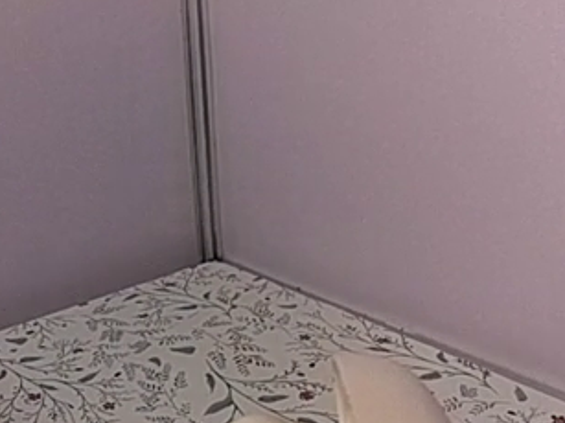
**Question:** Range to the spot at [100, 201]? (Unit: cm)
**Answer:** 91.7 cm

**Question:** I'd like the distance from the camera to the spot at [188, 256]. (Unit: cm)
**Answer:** 104.9 cm

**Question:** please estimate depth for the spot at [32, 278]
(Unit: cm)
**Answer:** 85.9 cm

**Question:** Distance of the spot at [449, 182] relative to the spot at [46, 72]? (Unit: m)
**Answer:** 0.556 m

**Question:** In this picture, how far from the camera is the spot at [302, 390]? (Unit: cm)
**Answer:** 62.5 cm

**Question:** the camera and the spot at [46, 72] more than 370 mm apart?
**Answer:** Yes

